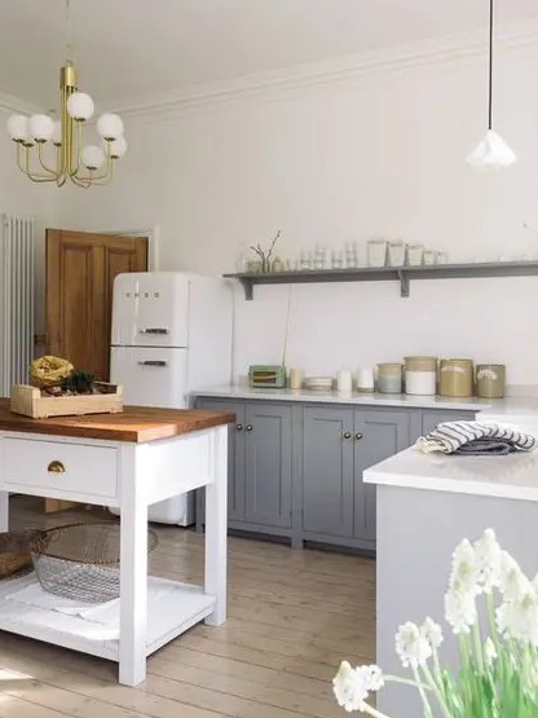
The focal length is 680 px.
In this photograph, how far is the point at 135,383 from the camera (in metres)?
4.40

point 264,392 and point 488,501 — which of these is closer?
point 488,501

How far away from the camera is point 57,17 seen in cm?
385

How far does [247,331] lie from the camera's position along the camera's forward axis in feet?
15.7

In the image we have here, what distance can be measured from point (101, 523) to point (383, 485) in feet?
6.46

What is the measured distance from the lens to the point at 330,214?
4.52m

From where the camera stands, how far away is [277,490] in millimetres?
4126

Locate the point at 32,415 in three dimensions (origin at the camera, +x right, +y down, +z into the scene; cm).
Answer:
(-89, 21, 257)

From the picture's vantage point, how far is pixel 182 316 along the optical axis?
170 inches

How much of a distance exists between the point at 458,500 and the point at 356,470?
2.30 metres

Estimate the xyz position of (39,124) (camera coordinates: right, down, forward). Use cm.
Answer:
(-102, -104, 301)

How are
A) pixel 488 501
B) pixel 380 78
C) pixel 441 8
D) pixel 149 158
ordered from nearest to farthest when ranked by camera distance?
pixel 488 501 → pixel 441 8 → pixel 380 78 → pixel 149 158

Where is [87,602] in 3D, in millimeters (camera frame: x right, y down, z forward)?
(-733, 980, 2772)

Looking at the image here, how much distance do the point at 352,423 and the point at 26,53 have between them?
3.15m

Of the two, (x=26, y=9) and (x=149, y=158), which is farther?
(x=149, y=158)

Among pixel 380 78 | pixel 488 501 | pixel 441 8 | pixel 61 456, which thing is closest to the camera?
pixel 488 501

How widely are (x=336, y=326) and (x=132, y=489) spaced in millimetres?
2436

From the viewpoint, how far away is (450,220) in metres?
4.16

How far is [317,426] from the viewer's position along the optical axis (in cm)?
399

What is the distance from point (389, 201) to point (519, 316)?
110 centimetres

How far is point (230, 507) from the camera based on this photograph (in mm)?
4301

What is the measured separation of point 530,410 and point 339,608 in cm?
129

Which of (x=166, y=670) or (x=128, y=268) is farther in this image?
(x=128, y=268)
